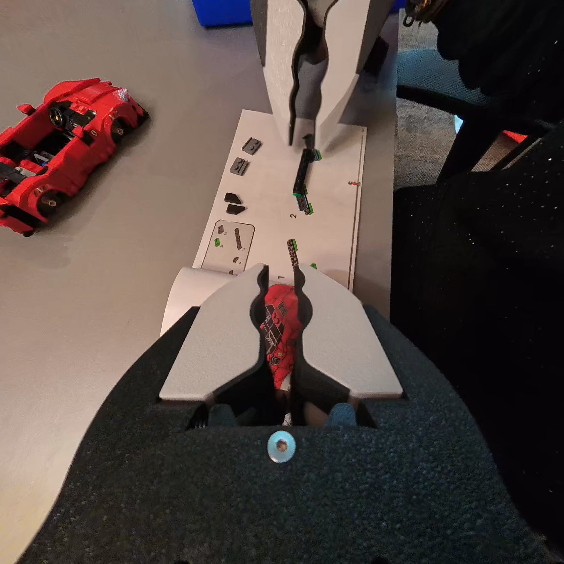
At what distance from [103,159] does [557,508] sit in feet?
1.33

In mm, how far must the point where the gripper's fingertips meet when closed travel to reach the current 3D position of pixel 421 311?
125

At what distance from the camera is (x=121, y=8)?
294mm

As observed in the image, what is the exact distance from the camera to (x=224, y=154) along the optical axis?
22.5cm

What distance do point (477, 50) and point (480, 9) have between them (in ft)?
0.10

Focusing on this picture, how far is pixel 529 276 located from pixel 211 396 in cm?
21.2

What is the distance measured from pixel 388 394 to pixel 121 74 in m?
0.38

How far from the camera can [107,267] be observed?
0.620 feet

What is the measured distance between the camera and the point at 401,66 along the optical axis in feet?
1.03

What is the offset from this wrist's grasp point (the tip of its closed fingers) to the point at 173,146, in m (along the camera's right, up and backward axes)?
(-0.104, 0.122, -0.083)

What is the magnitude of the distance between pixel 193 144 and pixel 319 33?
5.43 inches

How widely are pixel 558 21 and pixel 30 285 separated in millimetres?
480

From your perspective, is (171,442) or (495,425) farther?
(495,425)

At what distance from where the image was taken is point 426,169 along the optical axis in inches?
42.52

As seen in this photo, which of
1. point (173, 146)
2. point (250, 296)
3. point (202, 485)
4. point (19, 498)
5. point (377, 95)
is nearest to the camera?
point (202, 485)

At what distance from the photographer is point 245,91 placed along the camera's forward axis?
0.821ft

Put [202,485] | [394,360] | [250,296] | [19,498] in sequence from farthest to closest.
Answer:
1. [19,498]
2. [250,296]
3. [394,360]
4. [202,485]

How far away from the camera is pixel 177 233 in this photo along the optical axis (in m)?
0.20

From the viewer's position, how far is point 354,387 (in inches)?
2.56

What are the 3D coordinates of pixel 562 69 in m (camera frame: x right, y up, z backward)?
(0.260, 0.197, -0.219)

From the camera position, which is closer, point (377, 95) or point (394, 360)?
point (394, 360)

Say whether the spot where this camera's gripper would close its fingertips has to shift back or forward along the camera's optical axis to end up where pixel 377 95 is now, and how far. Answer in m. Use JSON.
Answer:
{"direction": "forward", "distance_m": 0.104}

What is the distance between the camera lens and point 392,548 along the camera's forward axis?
0.123 ft

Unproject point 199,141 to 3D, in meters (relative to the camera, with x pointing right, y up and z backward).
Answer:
(-0.080, 0.136, -0.229)

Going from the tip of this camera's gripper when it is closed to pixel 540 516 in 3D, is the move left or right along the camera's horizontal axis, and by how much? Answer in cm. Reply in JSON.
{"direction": "right", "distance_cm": 15.0}

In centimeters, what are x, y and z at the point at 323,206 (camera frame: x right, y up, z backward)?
(3.7, 6.6, -20.7)
